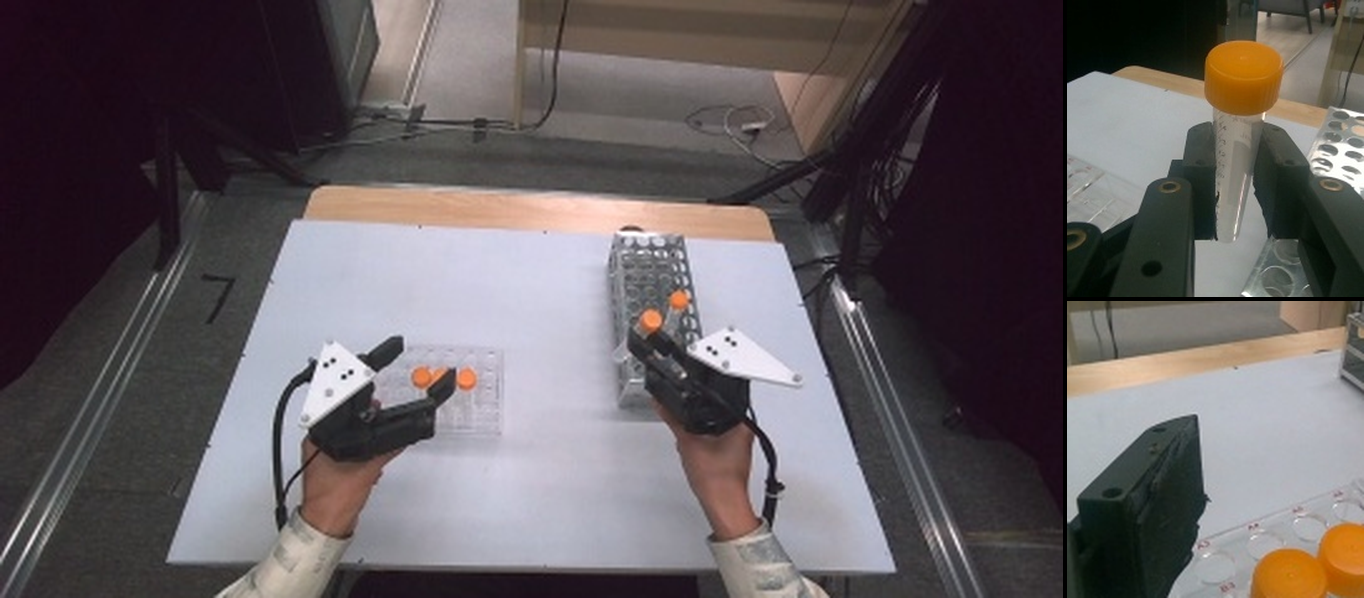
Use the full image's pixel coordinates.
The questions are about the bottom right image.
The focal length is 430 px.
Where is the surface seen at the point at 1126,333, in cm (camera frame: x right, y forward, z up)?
(-43.1, 224.4, 58.5)

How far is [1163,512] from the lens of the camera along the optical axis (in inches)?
3.14

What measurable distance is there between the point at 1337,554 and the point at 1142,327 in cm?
232.9

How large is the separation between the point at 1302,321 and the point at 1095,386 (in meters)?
1.974

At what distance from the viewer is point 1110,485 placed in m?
0.073

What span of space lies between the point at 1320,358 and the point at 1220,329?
190.7 cm

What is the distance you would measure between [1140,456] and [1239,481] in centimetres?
24.8

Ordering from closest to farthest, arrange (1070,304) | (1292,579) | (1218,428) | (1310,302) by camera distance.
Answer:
(1292,579)
(1218,428)
(1070,304)
(1310,302)

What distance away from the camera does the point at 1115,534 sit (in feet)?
0.234

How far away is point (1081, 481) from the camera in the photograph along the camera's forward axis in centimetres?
32.9

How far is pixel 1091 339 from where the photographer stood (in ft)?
5.794

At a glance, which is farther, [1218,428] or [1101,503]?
[1218,428]

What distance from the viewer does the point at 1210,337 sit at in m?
2.235

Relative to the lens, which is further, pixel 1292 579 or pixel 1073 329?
pixel 1073 329

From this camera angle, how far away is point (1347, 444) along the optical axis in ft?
1.184

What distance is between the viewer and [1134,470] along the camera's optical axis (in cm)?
7.7

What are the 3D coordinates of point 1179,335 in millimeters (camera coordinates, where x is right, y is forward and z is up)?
(-175, 2237, 586)
